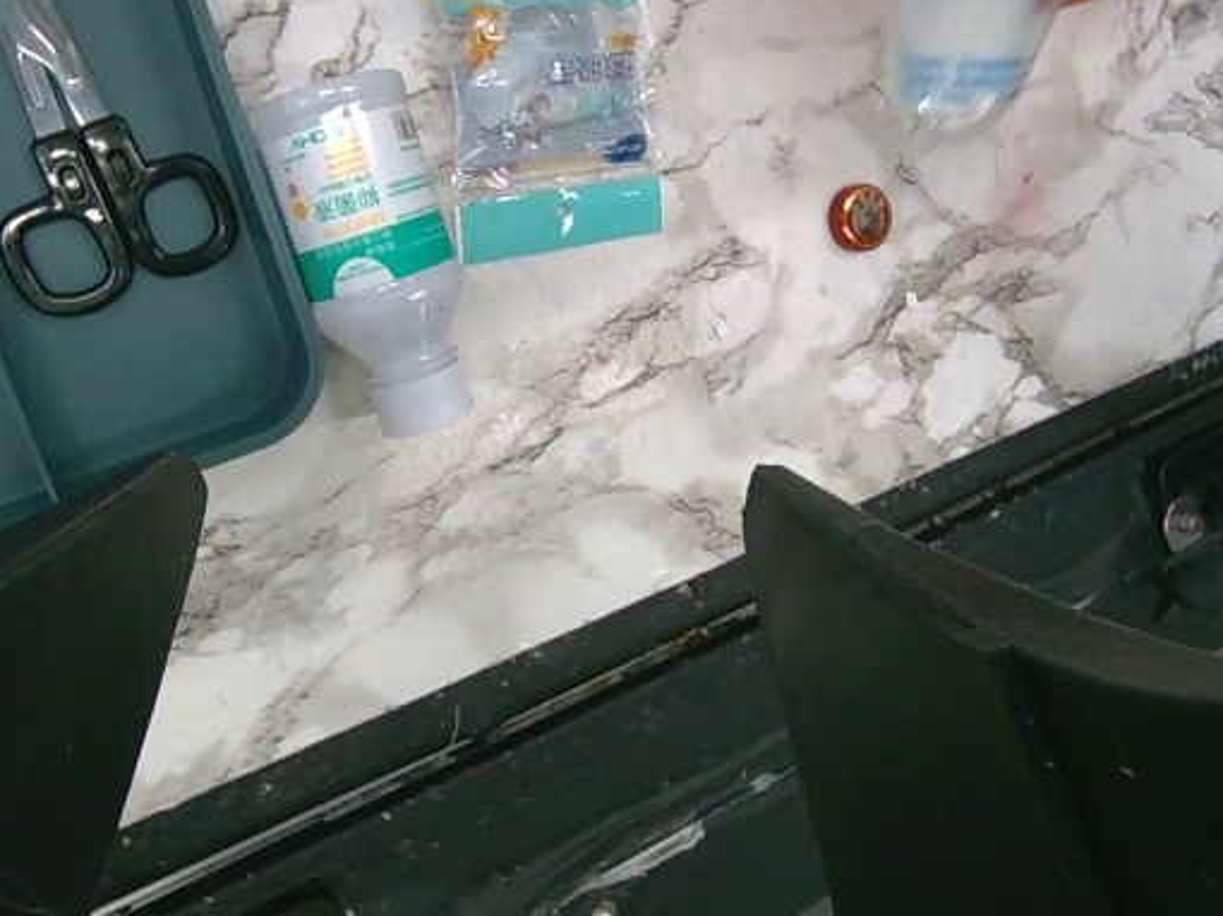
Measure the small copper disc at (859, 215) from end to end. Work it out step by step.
True size ≈ 2.5 cm
Edges: (859, 185), (859, 250)
Size in pixels = 250 - 185 = 65 px
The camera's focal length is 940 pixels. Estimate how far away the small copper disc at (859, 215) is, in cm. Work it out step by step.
Depth = focal length × true size / size in pixels = 940 × 2.5 / 65 = 36.2 cm
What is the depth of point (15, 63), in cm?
24.8
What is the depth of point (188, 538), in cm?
14.5
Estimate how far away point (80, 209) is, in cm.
25.5
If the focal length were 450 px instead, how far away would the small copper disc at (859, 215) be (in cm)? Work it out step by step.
Depth = focal length × true size / size in pixels = 450 × 2.5 / 65 = 17.3 cm
